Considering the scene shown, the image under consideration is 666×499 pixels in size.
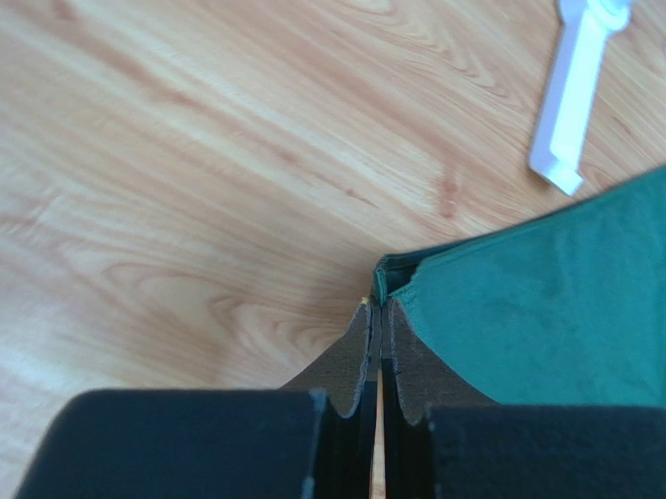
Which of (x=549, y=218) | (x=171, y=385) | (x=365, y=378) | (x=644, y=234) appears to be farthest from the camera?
(x=644, y=234)

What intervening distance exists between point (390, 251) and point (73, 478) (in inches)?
8.89

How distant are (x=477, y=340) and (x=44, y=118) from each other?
24.1 centimetres

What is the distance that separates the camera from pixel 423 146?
0.273 metres

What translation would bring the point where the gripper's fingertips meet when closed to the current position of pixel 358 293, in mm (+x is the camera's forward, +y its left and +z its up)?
(90, 2, -3)

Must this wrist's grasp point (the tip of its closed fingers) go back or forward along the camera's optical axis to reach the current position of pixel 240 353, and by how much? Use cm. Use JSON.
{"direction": "forward", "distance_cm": 6.2}

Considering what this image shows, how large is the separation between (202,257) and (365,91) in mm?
133

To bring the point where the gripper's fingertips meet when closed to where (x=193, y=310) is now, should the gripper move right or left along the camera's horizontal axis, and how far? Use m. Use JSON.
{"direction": "left", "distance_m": 0.077}

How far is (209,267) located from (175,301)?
0.82 inches

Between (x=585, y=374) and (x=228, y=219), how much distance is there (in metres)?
0.260

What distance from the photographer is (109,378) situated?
0.188 metres

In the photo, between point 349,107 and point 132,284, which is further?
point 349,107

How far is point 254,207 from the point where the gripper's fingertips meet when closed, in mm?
101

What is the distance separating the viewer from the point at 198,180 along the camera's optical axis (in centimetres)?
21.6

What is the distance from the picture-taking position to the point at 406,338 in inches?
4.09

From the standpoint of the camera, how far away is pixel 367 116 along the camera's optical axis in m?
0.259

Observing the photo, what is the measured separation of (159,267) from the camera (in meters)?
0.203

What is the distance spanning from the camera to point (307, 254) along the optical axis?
23.1 centimetres

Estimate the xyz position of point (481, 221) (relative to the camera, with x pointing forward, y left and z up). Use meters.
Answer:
(0.282, -0.096, 0.018)

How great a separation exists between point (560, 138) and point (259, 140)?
0.679 ft

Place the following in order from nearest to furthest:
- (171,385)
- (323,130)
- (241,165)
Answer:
(171,385) < (241,165) < (323,130)

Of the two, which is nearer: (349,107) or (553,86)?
(349,107)

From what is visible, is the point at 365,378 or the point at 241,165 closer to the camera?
the point at 365,378

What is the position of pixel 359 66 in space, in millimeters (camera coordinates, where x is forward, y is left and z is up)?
(263, -16, 107)

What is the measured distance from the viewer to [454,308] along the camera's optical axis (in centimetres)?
26.2

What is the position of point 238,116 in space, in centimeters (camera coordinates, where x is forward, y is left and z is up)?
(22.9, 4.6, 6.6)

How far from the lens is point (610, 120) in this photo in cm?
35.9
